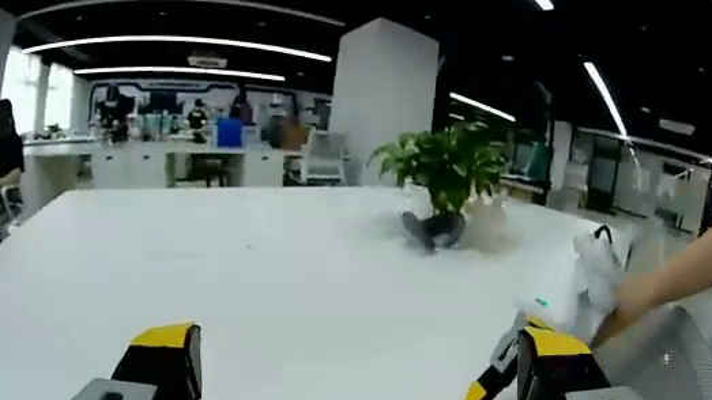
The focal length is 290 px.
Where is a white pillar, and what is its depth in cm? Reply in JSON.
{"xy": [390, 61], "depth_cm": 299.6}
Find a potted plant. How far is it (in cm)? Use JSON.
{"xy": [455, 162], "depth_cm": 70.1}
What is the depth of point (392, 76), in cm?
304.3
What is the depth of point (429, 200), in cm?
77.2
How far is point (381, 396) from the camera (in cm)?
24.6
